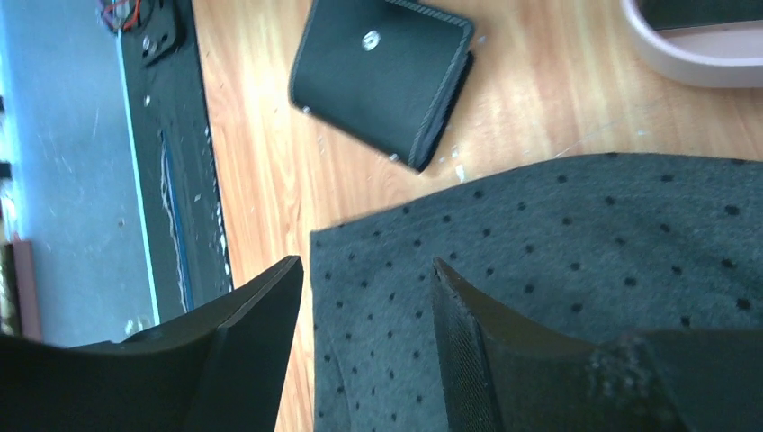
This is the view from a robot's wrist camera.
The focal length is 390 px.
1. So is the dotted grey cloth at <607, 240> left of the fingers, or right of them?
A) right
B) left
A
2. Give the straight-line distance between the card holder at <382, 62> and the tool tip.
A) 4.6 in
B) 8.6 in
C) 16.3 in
A
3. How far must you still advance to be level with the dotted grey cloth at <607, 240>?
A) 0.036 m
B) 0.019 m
B
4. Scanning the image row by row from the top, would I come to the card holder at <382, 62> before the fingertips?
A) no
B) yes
B
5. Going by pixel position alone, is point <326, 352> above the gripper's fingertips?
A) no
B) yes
A
